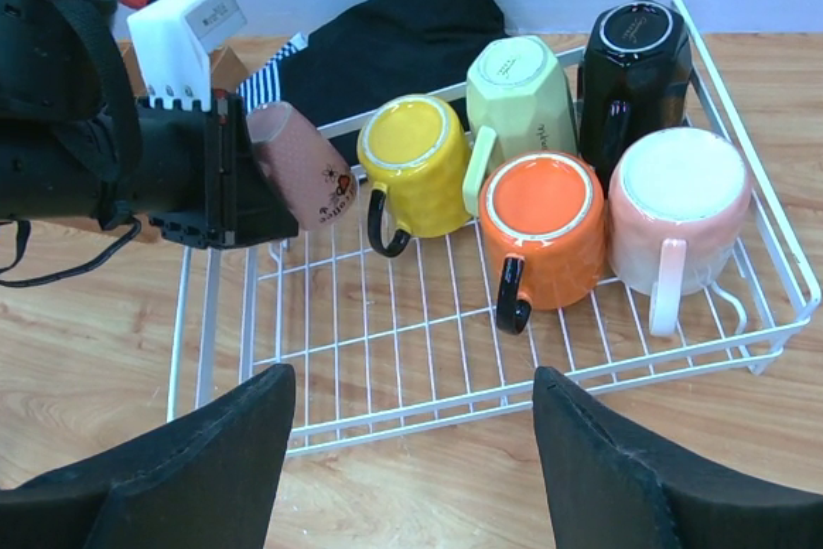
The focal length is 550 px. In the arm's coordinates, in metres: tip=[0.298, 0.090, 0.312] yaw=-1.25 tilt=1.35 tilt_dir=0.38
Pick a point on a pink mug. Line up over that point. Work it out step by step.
Pink mug: pixel (680, 184)
Spot straight below the gripper: (526, 513)
Gap right in the picture ≈ 0.121 m
Gap up in the picture ≈ 0.172 m
Picture right, in the arm's axes = (cos(yaw), sin(yaw)) = (cos(-1.25), sin(-1.25)) = (0.315, -0.949)
Picture up, in the arm's axes = (-sin(yaw), cos(yaw)) = (0.949, 0.315)
Move = gap right · picture right + gap up · picture up = 0.121 · (0.315, -0.949) + 0.172 · (0.949, 0.315) = (0.201, -0.061) m
New position = tip + move = (0.298, 0.090) + (0.201, -0.061) = (0.499, 0.029) m
Length of the move = √(0.201² + (-0.061)²) = 0.210 m
Lined up before moving (within 0.02 m)? 0.210 ≥ 0.02, so no
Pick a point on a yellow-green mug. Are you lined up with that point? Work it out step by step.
Yellow-green mug: pixel (413, 142)
Spot straight below the gripper: (526, 513)
Gap right in the picture ≈ -0.054 m
Gap up in the picture ≈ 0.251 m
Picture right, in the arm's axes = (cos(yaw), sin(yaw)) = (cos(-1.25), sin(-1.25)) = (0.315, -0.949)
Picture up, in the arm's axes = (-sin(yaw), cos(yaw)) = (0.949, 0.315)
Move = gap right · picture right + gap up · picture up = -0.054 · (0.315, -0.949) + 0.251 · (0.949, 0.315) = (0.221, 0.130) m
New position = tip + move = (0.298, 0.090) + (0.221, 0.130) = (0.519, 0.220) m
Length of the move = √(0.221² + 0.130²) = 0.256 m
Lined up (within 0.02 m)? 0.256 ≥ 0.02, so no
